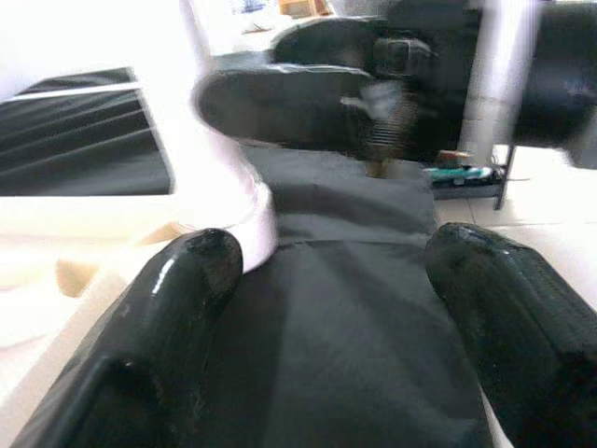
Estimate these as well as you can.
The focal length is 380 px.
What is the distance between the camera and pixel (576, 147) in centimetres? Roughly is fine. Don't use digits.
eleven centimetres
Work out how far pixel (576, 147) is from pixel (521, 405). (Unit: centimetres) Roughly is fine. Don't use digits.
nine centimetres
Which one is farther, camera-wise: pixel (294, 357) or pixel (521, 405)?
pixel (294, 357)
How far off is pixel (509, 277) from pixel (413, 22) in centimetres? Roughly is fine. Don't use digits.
eight centimetres
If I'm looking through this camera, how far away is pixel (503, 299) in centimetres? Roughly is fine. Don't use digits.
seven centimetres
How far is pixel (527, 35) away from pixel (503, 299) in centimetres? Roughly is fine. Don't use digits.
eight centimetres
